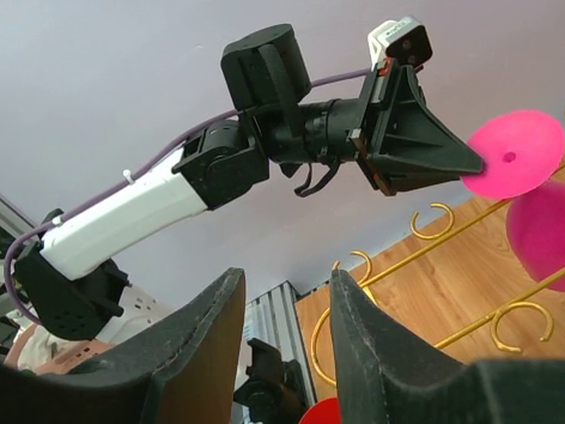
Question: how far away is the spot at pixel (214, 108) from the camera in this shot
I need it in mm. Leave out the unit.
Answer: 774

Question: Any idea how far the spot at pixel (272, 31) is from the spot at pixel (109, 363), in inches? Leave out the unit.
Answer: 15.0

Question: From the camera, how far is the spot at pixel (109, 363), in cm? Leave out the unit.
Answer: 7.6

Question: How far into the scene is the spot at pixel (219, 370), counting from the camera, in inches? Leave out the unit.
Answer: 4.2

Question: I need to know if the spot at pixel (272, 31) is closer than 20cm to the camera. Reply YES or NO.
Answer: NO.

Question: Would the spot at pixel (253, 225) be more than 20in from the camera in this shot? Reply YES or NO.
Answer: YES.

